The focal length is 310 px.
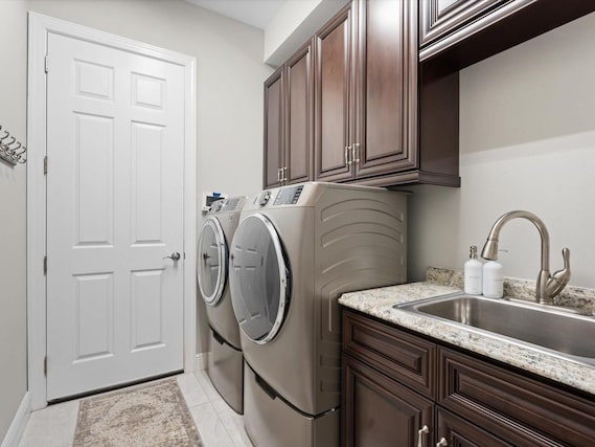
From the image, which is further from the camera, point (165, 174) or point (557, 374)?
point (165, 174)

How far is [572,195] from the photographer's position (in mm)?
1195

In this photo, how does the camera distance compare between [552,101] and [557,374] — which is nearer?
[557,374]

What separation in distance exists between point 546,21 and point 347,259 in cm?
120

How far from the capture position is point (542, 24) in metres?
1.20

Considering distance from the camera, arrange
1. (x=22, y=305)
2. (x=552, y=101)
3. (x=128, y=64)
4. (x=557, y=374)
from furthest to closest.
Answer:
(x=128, y=64) → (x=22, y=305) → (x=552, y=101) → (x=557, y=374)

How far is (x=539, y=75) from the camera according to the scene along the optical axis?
1289mm

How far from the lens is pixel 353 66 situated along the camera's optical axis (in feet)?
5.52

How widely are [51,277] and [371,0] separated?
254 centimetres

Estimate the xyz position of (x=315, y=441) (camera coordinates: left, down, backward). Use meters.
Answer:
(-0.07, 0.89, -1.28)

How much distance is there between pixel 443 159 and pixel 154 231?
2031mm

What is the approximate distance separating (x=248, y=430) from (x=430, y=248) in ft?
4.68

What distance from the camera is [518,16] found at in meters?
1.07

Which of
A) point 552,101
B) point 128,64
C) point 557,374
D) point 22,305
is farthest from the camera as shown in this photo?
point 128,64

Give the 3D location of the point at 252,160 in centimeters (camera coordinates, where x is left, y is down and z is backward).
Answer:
(40, -56, -278)

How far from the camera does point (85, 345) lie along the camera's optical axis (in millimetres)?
2170

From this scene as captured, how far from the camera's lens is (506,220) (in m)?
1.20

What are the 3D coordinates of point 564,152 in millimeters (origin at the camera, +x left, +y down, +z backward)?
(-1056, -281, -1219)

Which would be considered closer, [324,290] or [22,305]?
[324,290]

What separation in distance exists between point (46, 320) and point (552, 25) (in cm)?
311

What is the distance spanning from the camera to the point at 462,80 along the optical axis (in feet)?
5.14

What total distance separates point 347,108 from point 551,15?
892 millimetres

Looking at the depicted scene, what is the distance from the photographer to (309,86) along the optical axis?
2.06 meters
